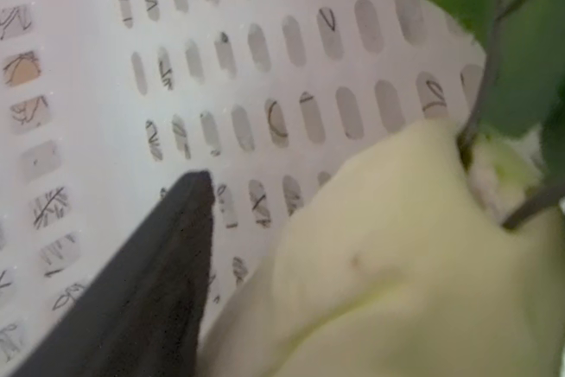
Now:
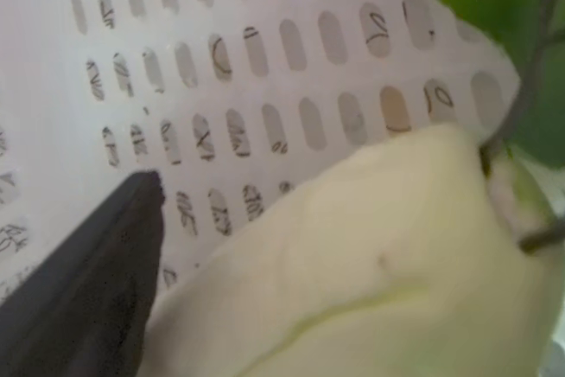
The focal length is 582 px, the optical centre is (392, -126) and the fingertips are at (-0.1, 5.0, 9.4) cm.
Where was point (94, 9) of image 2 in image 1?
[154, 69]
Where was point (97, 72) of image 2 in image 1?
[155, 131]
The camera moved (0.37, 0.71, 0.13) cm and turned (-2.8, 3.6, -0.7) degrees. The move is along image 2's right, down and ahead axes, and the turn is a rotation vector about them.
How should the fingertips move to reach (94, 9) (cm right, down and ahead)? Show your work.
Match in image 1: (154, 69)
Lens distortion: small, but non-square pixels can throw off triangulation
Depth: about 14.4 cm
Right of the camera: about -7.4 cm
Down from the camera: about 3.1 cm
Offset = (right, down, depth) - fingertips = (-7.4, 3.1, 14.4) - (-0.1, 5.0, 9.4) = (-7.3, -1.9, 5.0) cm
Between the fingers? no
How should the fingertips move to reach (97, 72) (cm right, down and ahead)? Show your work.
Match in image 1: (155, 131)
Lens distortion: small, but non-square pixels can throw off triangulation
Depth: about 14.5 cm
Right of the camera: about -7.4 cm
Down from the camera: about 4.6 cm
Offset = (right, down, depth) - fingertips = (-7.4, 4.6, 14.5) - (-0.1, 5.0, 9.4) = (-7.3, -0.4, 5.1) cm
Between the fingers? no
